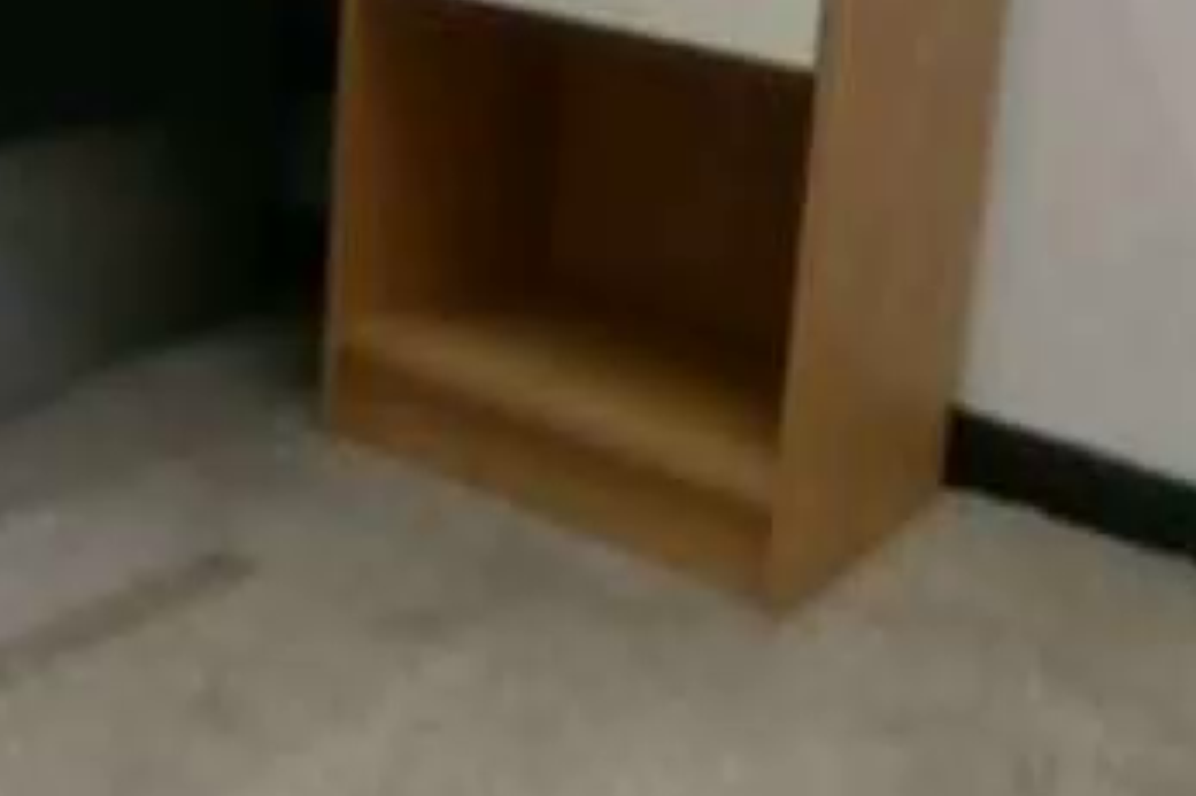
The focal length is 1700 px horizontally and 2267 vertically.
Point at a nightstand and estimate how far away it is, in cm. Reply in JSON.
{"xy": [649, 105], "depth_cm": 146.1}
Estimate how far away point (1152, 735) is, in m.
1.03
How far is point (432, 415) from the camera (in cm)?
127.9
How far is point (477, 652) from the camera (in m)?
1.04
